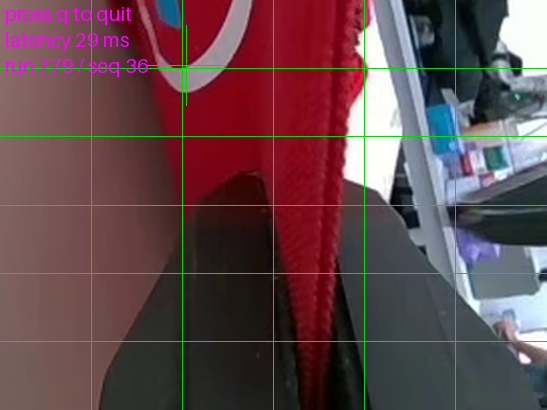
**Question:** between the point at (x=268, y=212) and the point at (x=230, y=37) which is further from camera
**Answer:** the point at (x=230, y=37)

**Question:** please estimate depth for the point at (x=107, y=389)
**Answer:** 0.063 meters

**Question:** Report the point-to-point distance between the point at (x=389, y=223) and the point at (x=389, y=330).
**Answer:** 0.012 meters

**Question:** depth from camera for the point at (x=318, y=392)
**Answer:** 0.066 meters

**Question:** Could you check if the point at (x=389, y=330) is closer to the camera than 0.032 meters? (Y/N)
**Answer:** N

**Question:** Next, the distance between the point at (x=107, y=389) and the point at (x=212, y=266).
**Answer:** 0.013 meters

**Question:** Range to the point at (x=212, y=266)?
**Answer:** 0.069 meters

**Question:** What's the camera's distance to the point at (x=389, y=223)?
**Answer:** 0.073 meters

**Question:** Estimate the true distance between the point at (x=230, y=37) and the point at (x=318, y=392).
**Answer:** 0.056 meters

